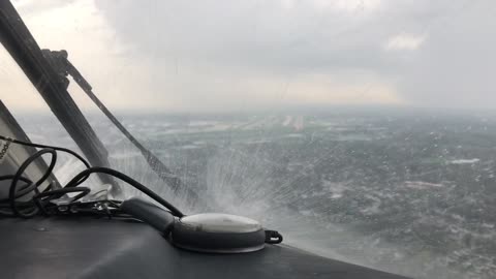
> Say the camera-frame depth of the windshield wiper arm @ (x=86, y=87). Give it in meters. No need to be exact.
The depth is 1.28 meters.
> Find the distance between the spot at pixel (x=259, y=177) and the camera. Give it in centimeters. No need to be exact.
The camera is 141 centimeters from the spot at pixel (x=259, y=177).
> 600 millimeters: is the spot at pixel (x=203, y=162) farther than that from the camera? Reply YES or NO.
YES.
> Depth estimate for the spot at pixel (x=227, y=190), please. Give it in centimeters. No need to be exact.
It's roughly 133 centimeters from the lens.
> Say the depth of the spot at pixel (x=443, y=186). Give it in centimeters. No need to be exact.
The depth is 137 centimeters.
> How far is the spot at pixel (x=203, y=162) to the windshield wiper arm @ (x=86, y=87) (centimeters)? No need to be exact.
It's about 28 centimeters.
